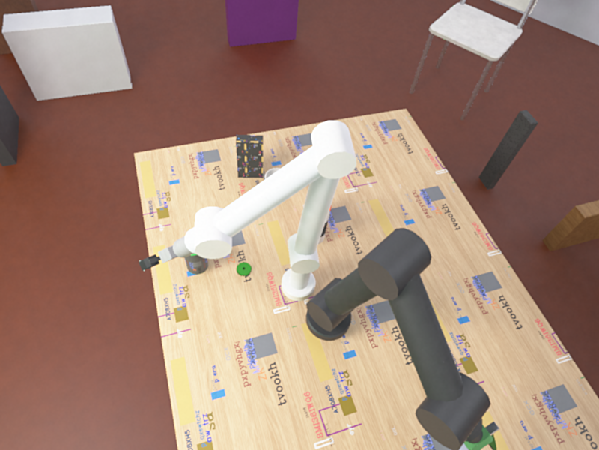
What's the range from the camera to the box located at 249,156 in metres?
1.48 m.
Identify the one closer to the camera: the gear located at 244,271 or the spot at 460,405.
The spot at 460,405.
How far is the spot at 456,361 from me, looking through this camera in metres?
1.24 m.
